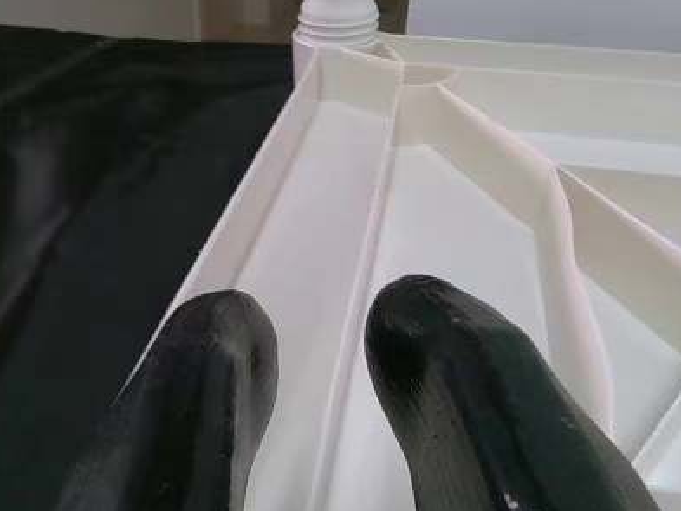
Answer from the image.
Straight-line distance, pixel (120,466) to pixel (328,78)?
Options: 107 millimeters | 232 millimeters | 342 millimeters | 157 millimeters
342 millimeters
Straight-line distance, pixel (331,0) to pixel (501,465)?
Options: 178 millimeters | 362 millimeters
362 millimeters
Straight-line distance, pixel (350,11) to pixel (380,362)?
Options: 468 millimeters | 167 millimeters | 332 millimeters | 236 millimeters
332 millimeters
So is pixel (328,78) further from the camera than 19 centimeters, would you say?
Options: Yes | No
Yes
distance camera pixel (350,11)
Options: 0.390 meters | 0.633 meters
0.390 meters
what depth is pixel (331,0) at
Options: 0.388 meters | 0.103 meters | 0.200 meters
0.388 meters
